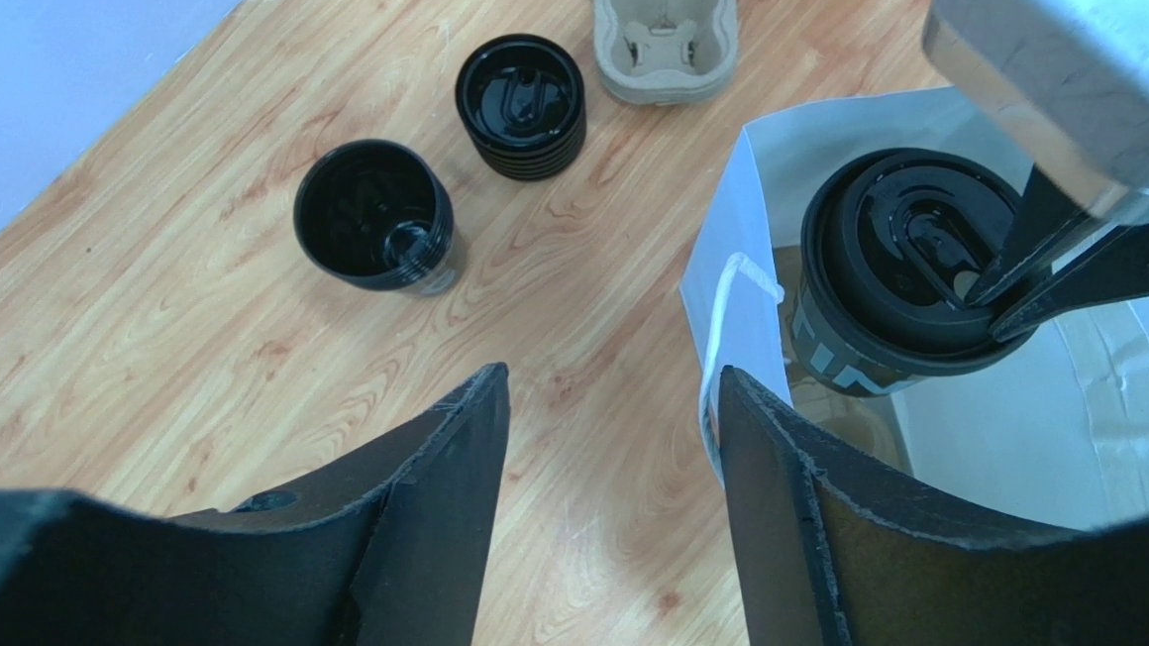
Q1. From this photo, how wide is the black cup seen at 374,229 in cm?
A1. It's about 9.6 centimetres across.

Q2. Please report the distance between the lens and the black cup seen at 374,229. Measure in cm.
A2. 45.6 centimetres from the camera.

